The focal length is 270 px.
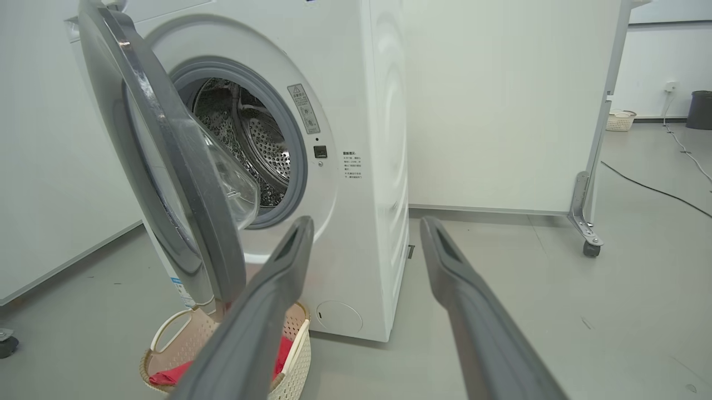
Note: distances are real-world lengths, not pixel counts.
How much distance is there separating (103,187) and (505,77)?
156.7 centimetres

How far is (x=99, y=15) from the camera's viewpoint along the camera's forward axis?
0.236 metres

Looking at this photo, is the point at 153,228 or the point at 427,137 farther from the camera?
the point at 427,137

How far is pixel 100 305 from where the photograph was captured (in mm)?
856

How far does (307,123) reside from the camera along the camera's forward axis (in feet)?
1.439

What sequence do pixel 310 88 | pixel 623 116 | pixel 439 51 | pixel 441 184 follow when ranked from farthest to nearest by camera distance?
pixel 623 116
pixel 441 184
pixel 439 51
pixel 310 88

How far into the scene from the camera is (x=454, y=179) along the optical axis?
1.008 meters

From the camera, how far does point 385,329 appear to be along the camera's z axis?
22.95 inches

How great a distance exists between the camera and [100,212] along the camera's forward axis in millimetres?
1076

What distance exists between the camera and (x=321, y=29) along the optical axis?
359mm

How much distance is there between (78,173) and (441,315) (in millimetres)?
1388

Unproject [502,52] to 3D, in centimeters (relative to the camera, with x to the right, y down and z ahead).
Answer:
(45.0, -52.4, 81.1)

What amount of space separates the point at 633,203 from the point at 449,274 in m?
1.415

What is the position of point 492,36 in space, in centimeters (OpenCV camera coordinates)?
(41.4, -56.8, 80.2)

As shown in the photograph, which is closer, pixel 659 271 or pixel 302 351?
pixel 302 351

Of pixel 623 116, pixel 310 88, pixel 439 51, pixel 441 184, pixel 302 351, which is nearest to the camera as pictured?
pixel 310 88

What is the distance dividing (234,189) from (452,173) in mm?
826

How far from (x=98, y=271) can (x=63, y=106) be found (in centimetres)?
64.1

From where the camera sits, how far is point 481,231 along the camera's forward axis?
3.263 ft

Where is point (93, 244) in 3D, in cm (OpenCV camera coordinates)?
(-105.7, 8.5, 105.5)

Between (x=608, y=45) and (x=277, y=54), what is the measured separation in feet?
3.093

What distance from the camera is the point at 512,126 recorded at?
881 mm

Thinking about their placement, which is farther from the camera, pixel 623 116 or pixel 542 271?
pixel 623 116
